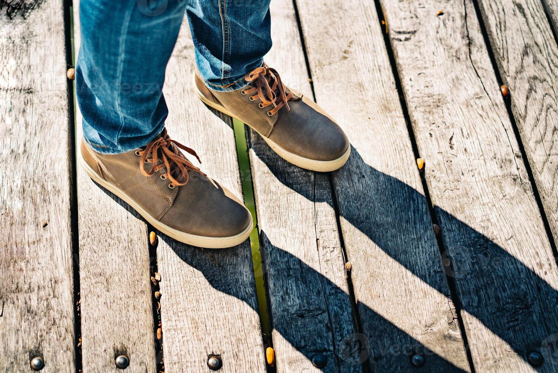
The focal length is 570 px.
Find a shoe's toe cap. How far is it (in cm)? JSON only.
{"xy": [207, 210], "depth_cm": 80.5}
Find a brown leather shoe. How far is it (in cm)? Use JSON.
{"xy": [170, 193], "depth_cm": 80.5}
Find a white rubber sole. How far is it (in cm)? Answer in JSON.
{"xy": [168, 229], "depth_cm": 81.5}
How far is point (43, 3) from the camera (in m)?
0.999
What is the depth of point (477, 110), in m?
0.938
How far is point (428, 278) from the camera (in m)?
0.822
